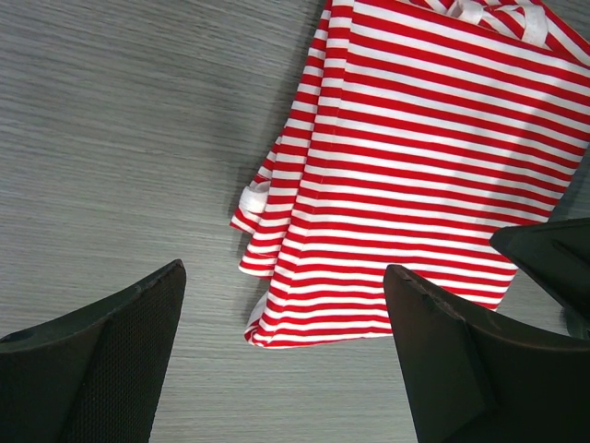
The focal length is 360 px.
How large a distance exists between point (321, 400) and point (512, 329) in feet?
0.810

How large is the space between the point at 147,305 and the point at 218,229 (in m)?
0.114

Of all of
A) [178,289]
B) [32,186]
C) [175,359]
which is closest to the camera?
[178,289]

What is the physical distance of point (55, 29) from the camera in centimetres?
16.7

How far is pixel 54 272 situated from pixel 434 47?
246 millimetres

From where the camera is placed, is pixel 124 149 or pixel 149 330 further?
pixel 124 149

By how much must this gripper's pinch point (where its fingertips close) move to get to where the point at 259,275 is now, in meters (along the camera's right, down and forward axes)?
(-0.019, 0.014, 0.072)

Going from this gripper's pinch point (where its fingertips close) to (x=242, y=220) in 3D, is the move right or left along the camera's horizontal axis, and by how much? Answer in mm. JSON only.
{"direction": "left", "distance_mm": 27}

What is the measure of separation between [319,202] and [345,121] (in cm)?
4.7

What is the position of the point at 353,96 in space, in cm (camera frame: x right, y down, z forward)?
(3.0, -6.7, 19.0)

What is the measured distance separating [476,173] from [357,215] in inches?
3.28

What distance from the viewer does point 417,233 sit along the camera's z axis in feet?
0.770

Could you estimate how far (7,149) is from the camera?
0.181 metres

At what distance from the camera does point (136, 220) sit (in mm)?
207

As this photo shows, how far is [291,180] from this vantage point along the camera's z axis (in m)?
0.198

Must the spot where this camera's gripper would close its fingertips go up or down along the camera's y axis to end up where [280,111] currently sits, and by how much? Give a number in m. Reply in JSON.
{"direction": "up", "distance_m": 0.081}

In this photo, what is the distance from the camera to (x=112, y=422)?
87 millimetres

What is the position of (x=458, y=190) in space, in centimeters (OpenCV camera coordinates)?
(10.4, -2.1, 23.1)

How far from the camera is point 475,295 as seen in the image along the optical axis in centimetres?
26.2

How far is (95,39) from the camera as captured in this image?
0.562 ft

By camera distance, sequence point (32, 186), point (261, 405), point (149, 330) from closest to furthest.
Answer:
point (149, 330) → point (32, 186) → point (261, 405)

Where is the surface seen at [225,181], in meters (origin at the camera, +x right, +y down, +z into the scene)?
(-0.041, -0.024, 0.210)

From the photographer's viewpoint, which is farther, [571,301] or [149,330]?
[571,301]

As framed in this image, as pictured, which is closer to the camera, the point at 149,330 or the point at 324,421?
the point at 149,330

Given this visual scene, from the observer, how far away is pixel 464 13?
0.618 feet

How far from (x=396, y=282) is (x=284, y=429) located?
226 mm

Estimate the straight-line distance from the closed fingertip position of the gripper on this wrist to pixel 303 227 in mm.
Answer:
62
